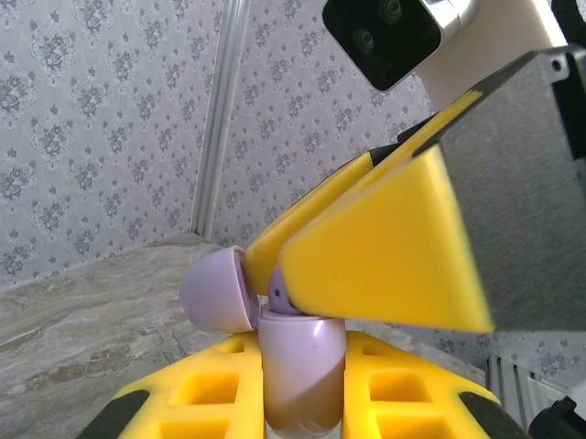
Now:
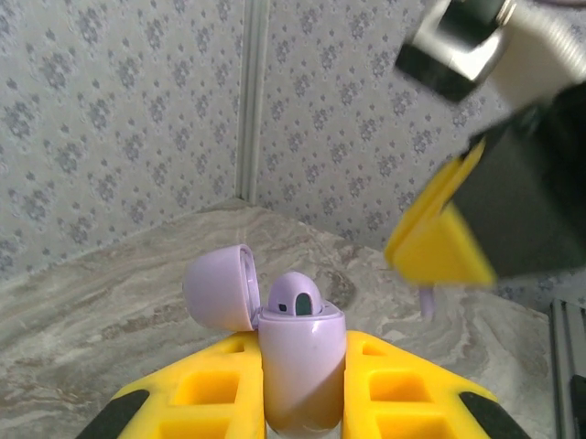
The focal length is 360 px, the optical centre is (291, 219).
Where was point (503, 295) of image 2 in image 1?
[445, 349]
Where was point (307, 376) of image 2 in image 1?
moved
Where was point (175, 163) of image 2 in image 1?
[130, 194]
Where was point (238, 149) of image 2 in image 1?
[198, 183]
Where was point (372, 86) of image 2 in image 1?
[334, 138]
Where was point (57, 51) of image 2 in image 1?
[14, 74]
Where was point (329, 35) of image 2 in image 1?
[297, 86]
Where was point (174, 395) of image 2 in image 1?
on the gripper
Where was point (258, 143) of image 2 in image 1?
[219, 179]
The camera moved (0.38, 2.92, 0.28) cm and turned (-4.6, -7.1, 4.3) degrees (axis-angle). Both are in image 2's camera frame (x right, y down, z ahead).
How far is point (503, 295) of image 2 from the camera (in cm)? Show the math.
Same point in image 1: (445, 349)
Lens distortion: small
With the camera's turn undone = (445, 349) rotated by (4.6, 7.1, -4.3) degrees = (505, 310)
Disparity in y = 310 - 295 = 15 px
Pixels from centre = 310 - 219 = 91 px
Depth = (focal length · move down - pixels from centre · move ahead) / disparity = (360 · 2.92 - 91 · 0.28) / 15 = (1051.2 - 25.48) / 15 = 1025.72 / 15 = 68.4 cm
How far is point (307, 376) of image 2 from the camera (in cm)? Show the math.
Same point in image 1: it moved, so can't triangulate
Depth by eye ≈ 7.1 cm
